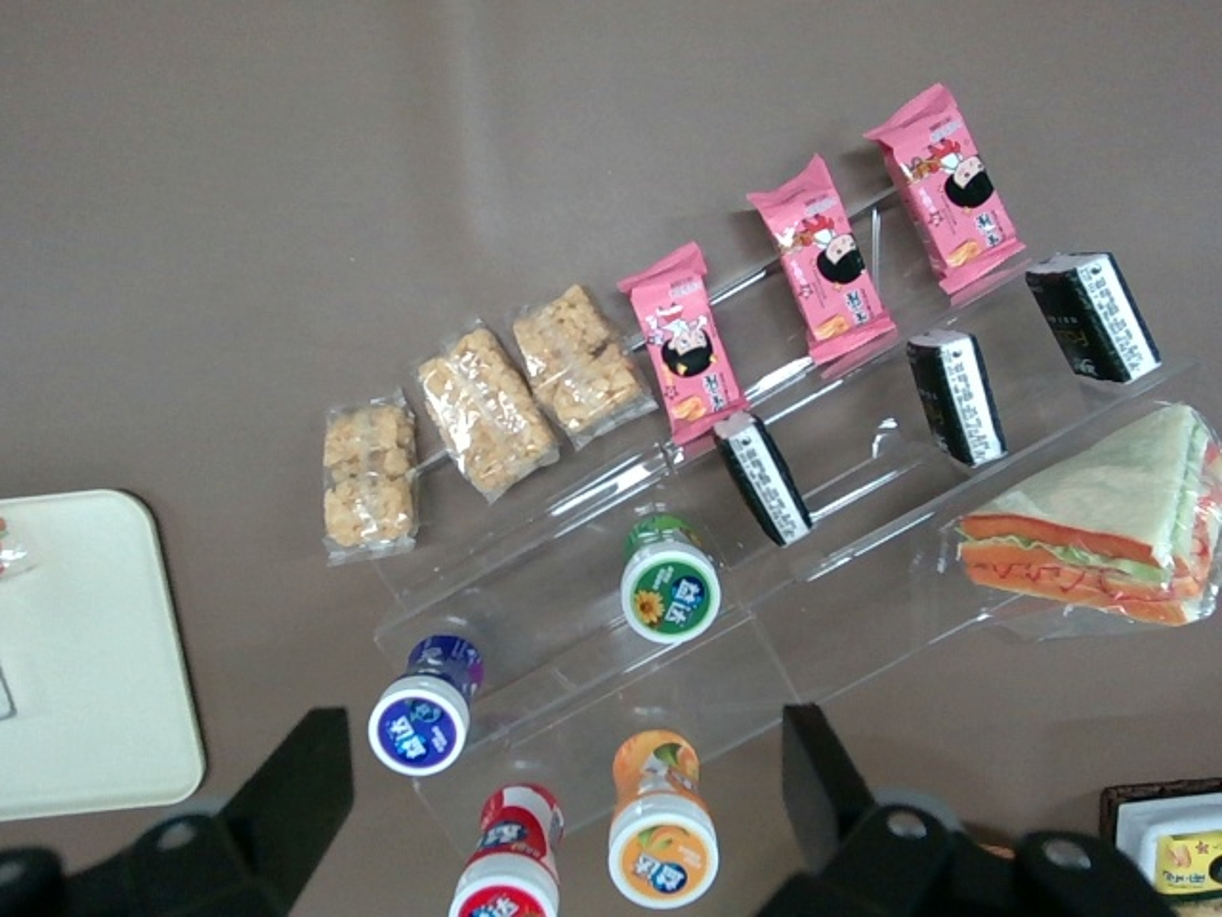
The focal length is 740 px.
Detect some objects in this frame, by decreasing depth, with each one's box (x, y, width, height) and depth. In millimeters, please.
1. white tray: [0, 491, 204, 329], 590 mm
2. white tray: [1115, 793, 107, 92], 579 mm
3. clear plastic display rack: [376, 195, 819, 655], 576 mm
4. wrapped beige snack bar: [323, 392, 95, 172], 526 mm
5. wrapped beige snack bar: [418, 327, 140, 174], 520 mm
6. wrapped beige snack bar: [514, 285, 143, 164], 508 mm
7. pink snack packet: [619, 243, 128, 202], 479 mm
8. pink snack packet: [747, 155, 148, 210], 477 mm
9. pink snack packet: [865, 84, 160, 210], 462 mm
10. orange capped bottle: [609, 730, 111, 179], 357 mm
11. wrapped sandwich: [959, 405, 263, 220], 327 mm

